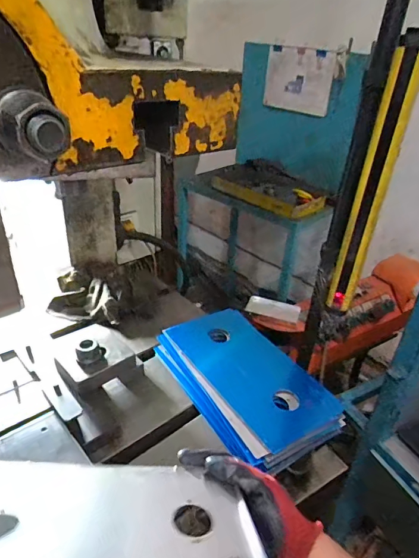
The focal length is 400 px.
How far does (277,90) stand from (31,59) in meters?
1.57

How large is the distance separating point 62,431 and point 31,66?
16.37 inches

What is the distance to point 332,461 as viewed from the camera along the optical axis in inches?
59.70

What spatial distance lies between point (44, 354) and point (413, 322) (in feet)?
1.99

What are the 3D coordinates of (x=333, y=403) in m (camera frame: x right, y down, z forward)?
(0.189, 0.190, 0.597)

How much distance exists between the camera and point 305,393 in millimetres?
604

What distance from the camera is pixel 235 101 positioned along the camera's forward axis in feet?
1.11

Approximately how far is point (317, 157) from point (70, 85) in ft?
5.08

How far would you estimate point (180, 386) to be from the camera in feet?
2.08

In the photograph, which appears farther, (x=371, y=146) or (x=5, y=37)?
(x=371, y=146)

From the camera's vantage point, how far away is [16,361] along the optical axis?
1.946ft

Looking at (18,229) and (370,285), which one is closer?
(18,229)

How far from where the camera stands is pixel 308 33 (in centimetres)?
143.0

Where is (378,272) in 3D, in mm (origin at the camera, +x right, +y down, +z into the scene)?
(508, -20, 1190)

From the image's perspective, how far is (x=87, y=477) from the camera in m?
0.43

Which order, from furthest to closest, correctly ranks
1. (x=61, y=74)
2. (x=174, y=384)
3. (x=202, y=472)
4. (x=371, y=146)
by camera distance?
(x=174, y=384) → (x=371, y=146) → (x=202, y=472) → (x=61, y=74)

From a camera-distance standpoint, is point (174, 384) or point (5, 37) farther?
point (174, 384)

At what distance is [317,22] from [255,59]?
0.29 metres

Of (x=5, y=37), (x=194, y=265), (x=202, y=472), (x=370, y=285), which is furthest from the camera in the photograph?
(x=194, y=265)

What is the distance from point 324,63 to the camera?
143.4 cm

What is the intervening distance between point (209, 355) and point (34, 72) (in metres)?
0.52

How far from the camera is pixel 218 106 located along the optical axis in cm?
32.9

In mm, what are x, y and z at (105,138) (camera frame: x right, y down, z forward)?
(-71, -96, 278)
